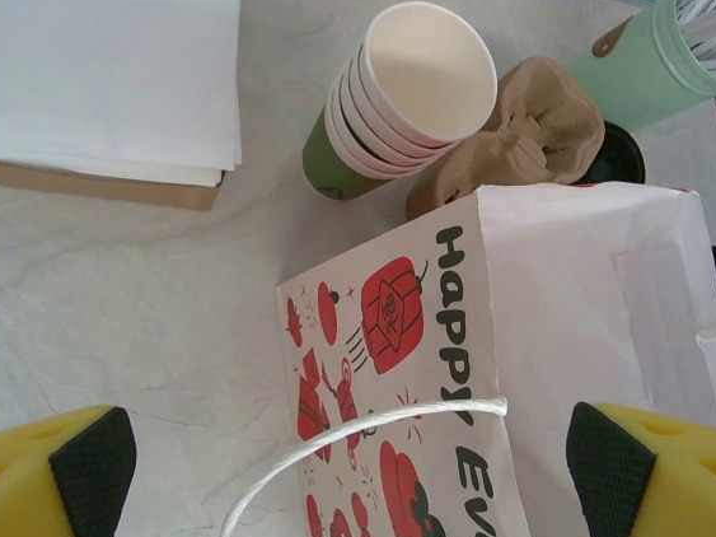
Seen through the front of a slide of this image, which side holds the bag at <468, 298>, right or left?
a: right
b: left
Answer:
a
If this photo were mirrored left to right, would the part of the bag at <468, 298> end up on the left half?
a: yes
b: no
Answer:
a
